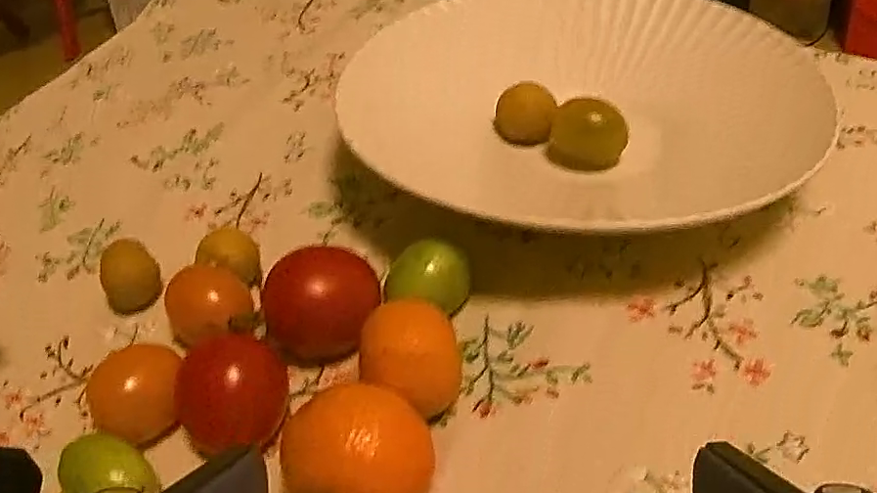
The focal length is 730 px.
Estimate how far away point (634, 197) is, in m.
0.278
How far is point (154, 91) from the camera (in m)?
0.409
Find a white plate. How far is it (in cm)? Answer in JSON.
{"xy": [732, 115], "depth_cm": 30.4}
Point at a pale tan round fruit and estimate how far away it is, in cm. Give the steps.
Position in the image: (526, 112)
Endpoints: (517, 143), (533, 82)
Size in the image = √((533 - 517)² + (143 - 82)²) = 63 px
Physical size ≈ 2.8 cm
Distance = focal length × physical size / size in the image = 730 × 2.8 / 63 = 32.4 cm
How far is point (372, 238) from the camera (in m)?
0.287
